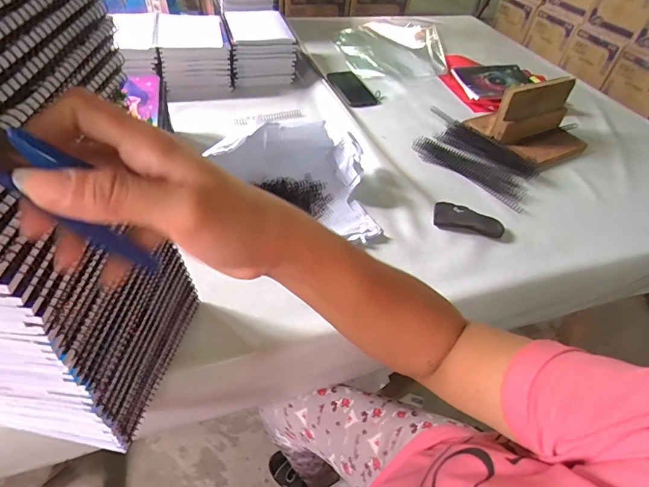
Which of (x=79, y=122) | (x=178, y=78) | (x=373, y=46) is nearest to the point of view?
(x=79, y=122)

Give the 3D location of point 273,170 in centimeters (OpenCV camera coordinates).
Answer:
(-9.2, -13.1, 71.8)

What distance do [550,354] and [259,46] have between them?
920mm

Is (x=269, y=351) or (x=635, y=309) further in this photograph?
(x=635, y=309)

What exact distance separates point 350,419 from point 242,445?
27.31 inches

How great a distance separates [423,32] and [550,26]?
1.153 metres

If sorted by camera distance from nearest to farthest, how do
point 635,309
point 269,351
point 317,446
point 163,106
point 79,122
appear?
1. point 79,122
2. point 269,351
3. point 317,446
4. point 163,106
5. point 635,309

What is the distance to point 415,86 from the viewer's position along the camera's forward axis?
1070 mm

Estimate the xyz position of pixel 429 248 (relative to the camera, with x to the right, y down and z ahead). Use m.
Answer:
(0.169, 0.007, 0.644)

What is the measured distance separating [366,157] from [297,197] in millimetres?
174

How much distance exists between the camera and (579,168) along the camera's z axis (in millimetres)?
833

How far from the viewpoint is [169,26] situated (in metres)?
0.914

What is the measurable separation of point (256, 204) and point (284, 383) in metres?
0.469

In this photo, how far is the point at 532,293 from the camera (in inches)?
25.34

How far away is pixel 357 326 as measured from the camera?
27.4 cm

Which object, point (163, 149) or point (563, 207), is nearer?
point (163, 149)

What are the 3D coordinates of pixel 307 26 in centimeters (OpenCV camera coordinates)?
(-6.5, -81.6, 149.4)

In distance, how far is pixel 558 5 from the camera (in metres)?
1.933

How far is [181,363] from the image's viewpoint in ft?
1.532

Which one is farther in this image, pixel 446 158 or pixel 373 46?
pixel 373 46

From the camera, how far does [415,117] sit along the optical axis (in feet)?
3.189

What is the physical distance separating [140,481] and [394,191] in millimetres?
1010

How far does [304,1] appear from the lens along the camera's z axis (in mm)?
1782
